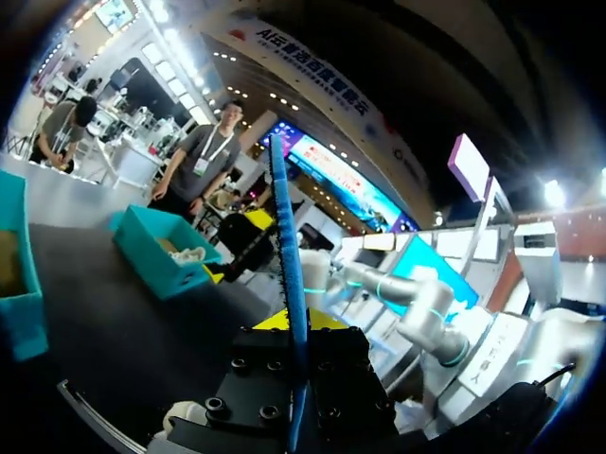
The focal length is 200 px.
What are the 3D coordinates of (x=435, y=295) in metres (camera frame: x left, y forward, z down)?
(-0.357, 0.428, 0.171)

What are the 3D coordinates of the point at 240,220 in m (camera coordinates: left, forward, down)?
(0.111, 0.358, -0.020)

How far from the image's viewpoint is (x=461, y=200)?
4011mm

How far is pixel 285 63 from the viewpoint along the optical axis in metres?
4.399

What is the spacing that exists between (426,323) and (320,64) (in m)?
6.669

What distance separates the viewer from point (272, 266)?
1.388 ft

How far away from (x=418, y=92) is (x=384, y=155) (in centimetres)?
231.5

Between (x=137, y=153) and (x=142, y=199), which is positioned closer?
(x=137, y=153)

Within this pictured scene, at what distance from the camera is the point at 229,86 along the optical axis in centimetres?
594.8

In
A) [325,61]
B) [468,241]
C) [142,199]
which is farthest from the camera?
[325,61]

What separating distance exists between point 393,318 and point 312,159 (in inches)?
222.71

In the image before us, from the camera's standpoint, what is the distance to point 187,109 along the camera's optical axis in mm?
5044

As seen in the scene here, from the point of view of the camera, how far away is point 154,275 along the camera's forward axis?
0.459 m

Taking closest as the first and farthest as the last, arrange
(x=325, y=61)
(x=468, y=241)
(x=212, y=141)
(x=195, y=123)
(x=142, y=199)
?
(x=142, y=199), (x=212, y=141), (x=468, y=241), (x=325, y=61), (x=195, y=123)

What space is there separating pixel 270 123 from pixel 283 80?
79.88 inches

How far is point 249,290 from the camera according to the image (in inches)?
43.11

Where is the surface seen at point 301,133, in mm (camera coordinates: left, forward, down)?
(-15, 6847, -3641)

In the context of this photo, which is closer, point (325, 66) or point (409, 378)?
point (409, 378)

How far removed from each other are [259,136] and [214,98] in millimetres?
2432

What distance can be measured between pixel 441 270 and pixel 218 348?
1789 mm

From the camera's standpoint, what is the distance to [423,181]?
5081mm

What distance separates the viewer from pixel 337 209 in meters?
7.086

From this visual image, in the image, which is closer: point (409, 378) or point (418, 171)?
point (409, 378)
